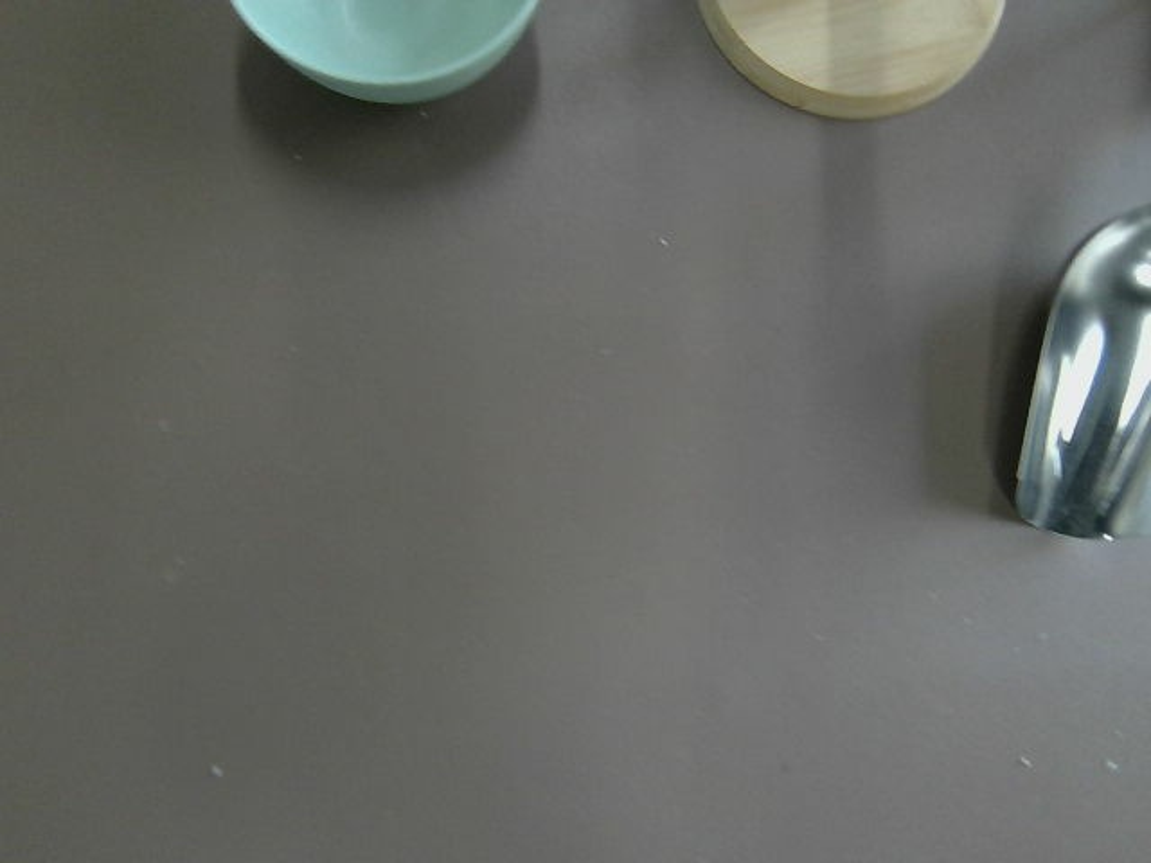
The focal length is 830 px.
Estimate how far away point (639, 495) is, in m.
0.37
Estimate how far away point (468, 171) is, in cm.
37.7
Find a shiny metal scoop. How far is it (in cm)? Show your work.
Location: (1085, 462)
Edge pixels: (1083, 247), (1083, 536)
Apparent size = 536 - 247 = 289 px
Actual size ~ 12.7 cm
Distance from the camera = focal length * actual size / apparent size = 830 * 12.7 / 289 = 36.5 cm
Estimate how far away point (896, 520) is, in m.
0.37
